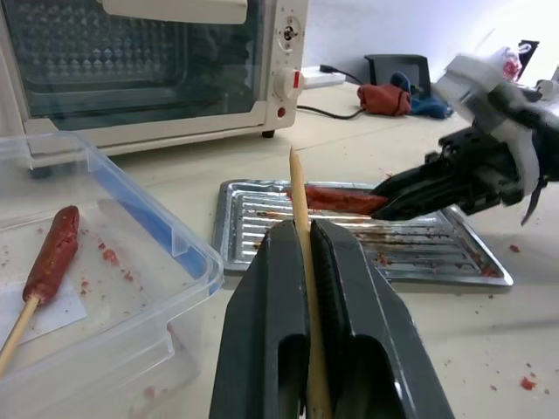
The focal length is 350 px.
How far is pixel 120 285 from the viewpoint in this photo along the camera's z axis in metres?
0.207

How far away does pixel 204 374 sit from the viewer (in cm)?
15.9

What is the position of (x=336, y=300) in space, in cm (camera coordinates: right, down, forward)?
(1.1, 1.7, 6.5)

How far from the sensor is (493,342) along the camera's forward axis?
200mm

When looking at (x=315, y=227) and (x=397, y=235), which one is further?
(x=397, y=235)

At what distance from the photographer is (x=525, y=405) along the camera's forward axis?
0.168m

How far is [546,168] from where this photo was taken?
24.8 cm

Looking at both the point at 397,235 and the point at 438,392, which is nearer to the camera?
the point at 438,392

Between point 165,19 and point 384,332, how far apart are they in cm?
32.4

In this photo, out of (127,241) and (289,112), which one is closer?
(127,241)

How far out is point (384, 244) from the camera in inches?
10.65

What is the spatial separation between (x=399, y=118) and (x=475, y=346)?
541mm

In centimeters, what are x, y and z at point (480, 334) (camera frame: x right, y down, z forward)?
(12.1, 7.4, 20.4)

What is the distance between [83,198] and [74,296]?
113mm

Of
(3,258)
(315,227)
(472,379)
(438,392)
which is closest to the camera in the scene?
(438,392)

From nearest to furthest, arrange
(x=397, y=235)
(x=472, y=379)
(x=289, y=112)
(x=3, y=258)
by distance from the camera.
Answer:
(x=472, y=379)
(x=3, y=258)
(x=397, y=235)
(x=289, y=112)

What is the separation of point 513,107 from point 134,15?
299 millimetres

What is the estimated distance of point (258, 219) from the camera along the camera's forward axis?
0.285 meters

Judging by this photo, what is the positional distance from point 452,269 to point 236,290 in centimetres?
22.9

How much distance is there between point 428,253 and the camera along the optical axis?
0.878ft

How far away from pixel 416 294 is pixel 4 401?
0.718ft

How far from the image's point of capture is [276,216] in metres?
0.290

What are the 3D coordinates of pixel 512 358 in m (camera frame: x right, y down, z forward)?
(0.132, 0.084, 0.192)
